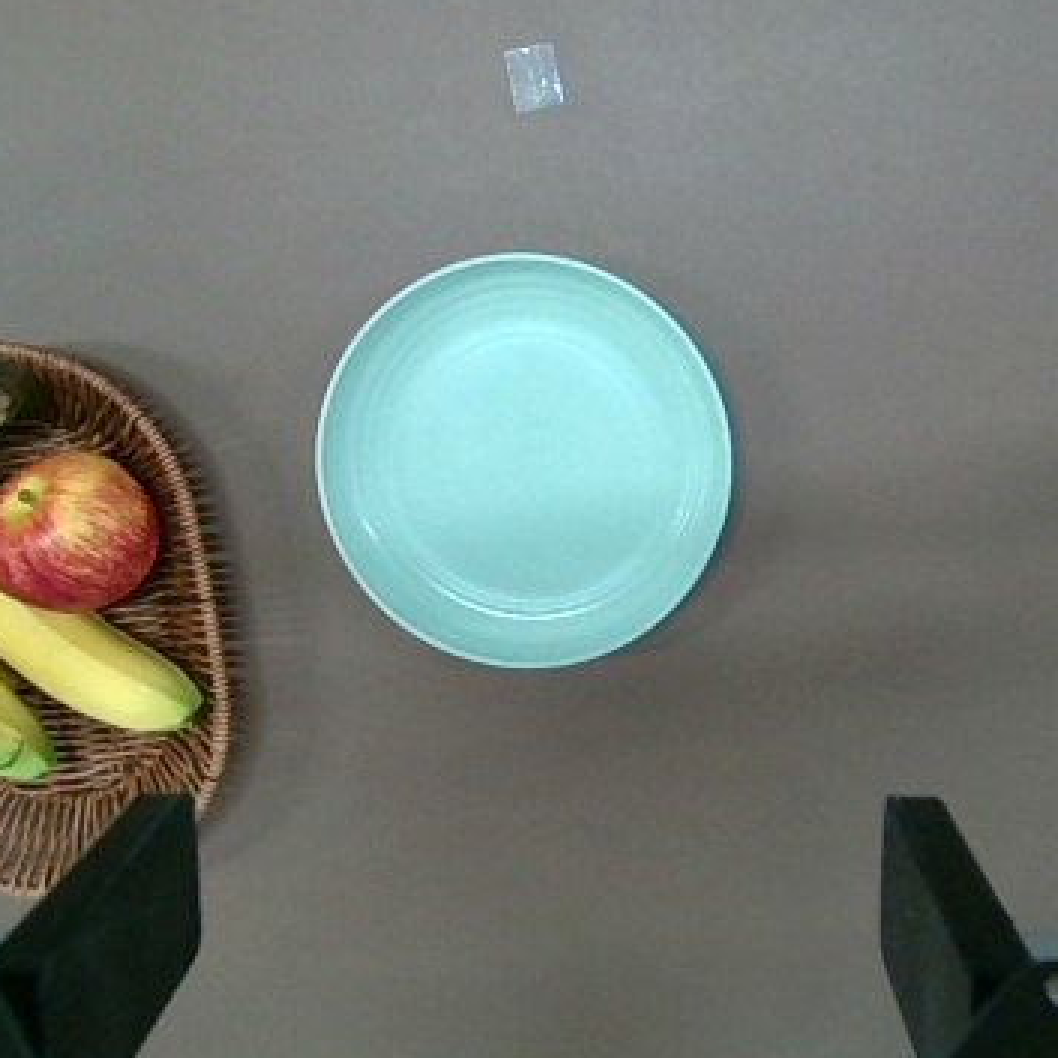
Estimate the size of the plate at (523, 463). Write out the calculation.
Actual span ≈ 20.0 cm
Opposite edges: (376, 312), (675, 611)
Apparent span = sqrt((675 - 376)^2 + (611 - 312)^2) = 423 px
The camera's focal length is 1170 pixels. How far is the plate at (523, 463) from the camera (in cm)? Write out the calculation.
Distance from the camera = focal length * actual span / apparent span = 1170 * 20.0 / 423 = 55.3 cm
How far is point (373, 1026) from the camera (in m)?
0.607
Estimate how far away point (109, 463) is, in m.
0.543
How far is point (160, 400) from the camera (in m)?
0.582
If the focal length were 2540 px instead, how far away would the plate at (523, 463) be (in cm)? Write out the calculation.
Distance from the camera = focal length * actual span / apparent span = 2540 * 20.0 / 423 = 120.1 cm
